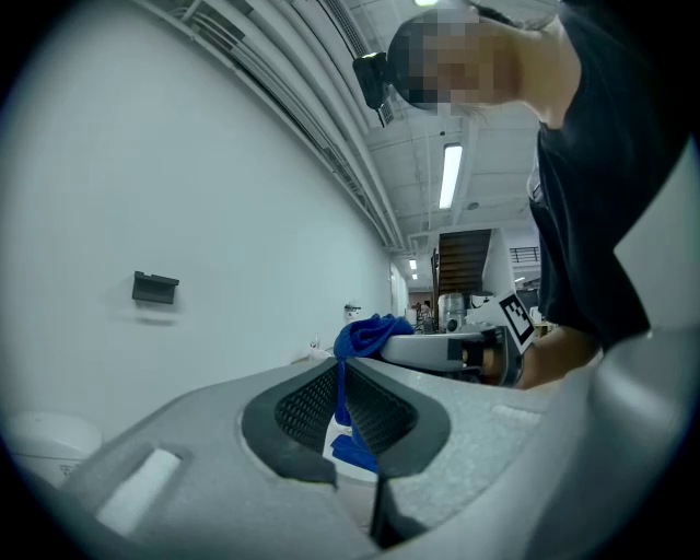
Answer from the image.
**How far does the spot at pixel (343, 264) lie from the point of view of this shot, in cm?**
Somewhere near 194.4 cm.

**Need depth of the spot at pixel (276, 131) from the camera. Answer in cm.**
Looks like 103.8 cm.

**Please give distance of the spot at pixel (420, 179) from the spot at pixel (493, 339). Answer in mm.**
It's about 2692 mm.

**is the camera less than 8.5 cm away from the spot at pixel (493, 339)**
No.

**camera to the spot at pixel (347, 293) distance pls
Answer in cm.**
195.3 cm, roughly.

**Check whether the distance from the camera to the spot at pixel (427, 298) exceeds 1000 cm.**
No.

